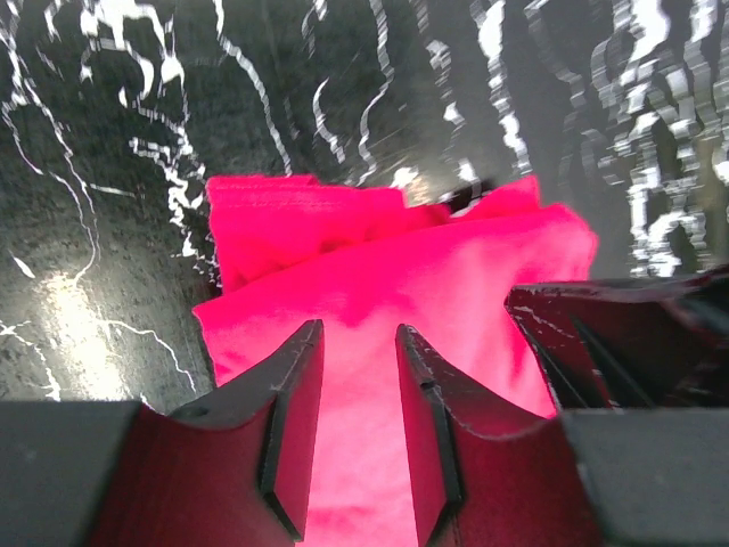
point (415, 349) distance from lens:
116 mm
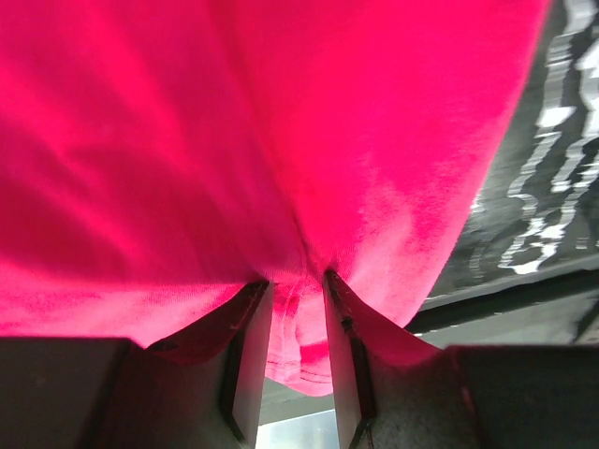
point (191, 78) distance from lens:
87 mm
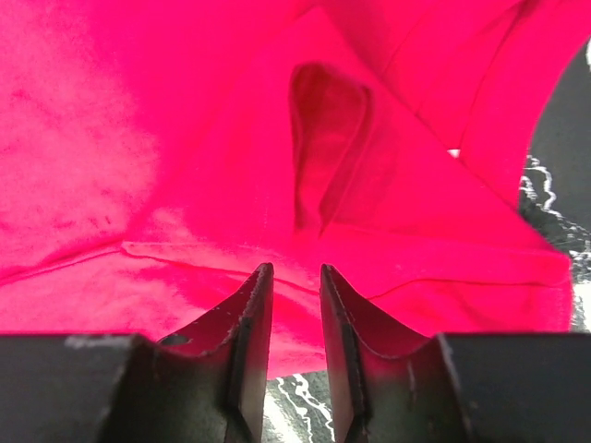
point (150, 148) distance from lens:
177 mm
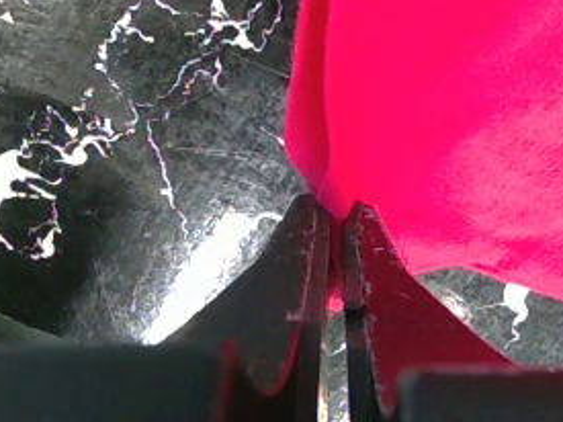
point (553, 19) distance from lens:
141 mm
